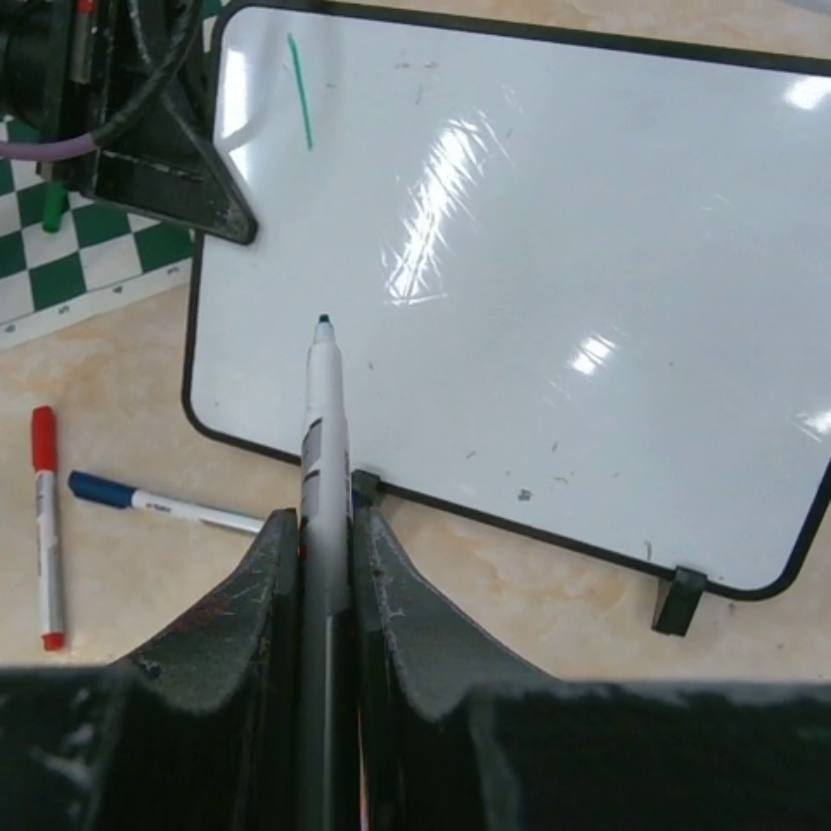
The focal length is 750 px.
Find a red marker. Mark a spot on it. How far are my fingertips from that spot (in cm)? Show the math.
Where the fingertips would meet: pixel (331, 524), depth ≈ 14.9 cm
Red marker: pixel (42, 419), depth ≈ 43.6 cm
Forward = object depth − fingertip depth = 43.6 − 14.9 = 28.7 cm
Right of the fingertips ≈ -17.7 cm
Down from the fingertips ≈ -2.1 cm
Straight-line distance = √(forward² + right² + down²) = √(28.7² + (-17.7)² + (-2.1)²) = 33.8 cm
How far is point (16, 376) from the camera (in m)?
0.463
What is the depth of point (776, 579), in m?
0.321
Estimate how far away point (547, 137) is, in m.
0.297
